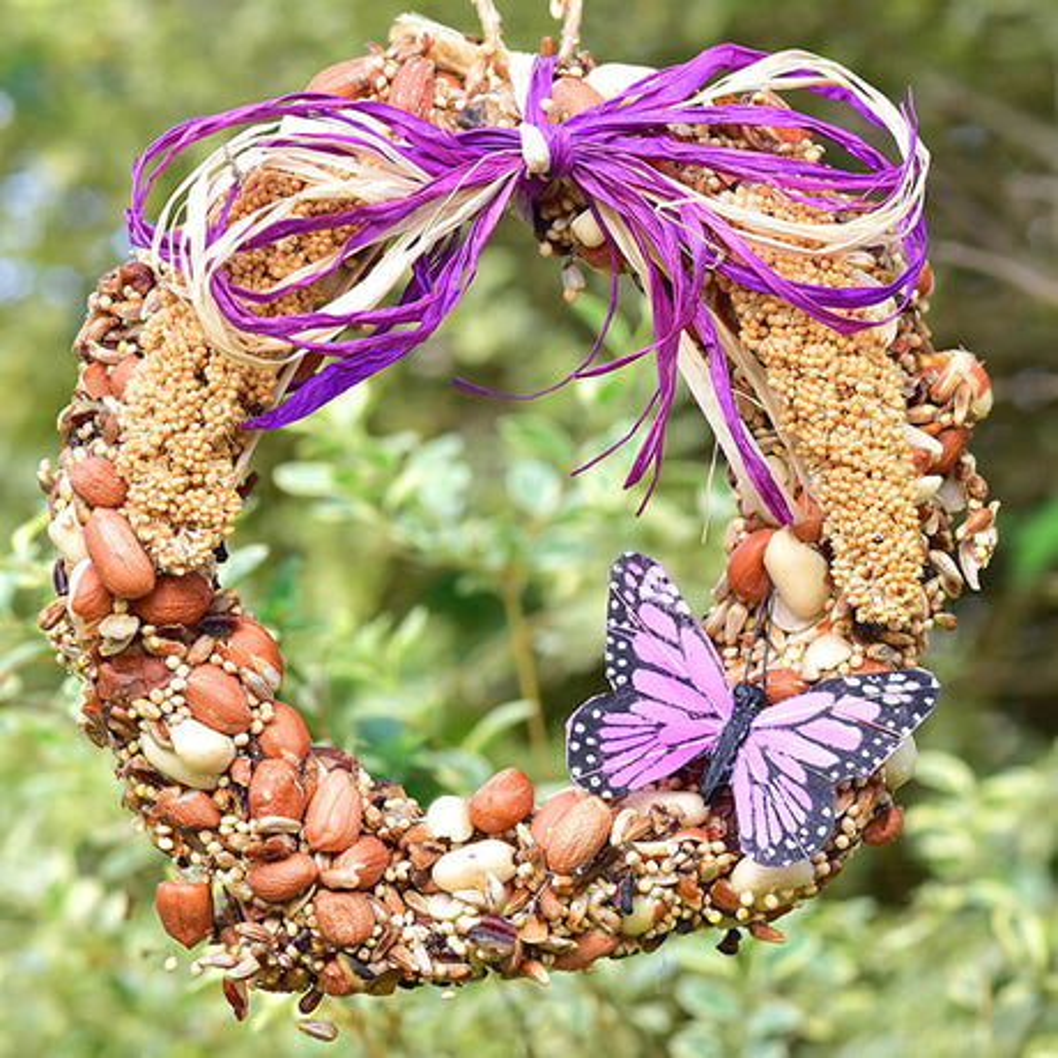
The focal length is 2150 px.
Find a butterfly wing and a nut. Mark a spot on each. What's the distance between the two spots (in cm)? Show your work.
Butterfly wing: pixel (647, 686), depth ~ 39.7 cm
Nut: pixel (796, 573), depth ~ 40.3 cm
Gap in the image plane ~ 3.5 cm
Depth gap = 40.3 - 39.7 = 0.6 cm
Total distance = sqrt(gap in the image plane**2 + depth gap**2) = sqrt(3.5**2 + 0.6**2) = 3.6 cm
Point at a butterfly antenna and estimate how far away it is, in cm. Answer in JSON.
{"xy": [762, 633], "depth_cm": 41.2}
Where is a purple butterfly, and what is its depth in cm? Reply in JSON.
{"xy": [732, 723], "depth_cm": 39.1}
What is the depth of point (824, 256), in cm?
39.4
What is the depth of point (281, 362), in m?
0.395
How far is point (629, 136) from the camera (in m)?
0.395
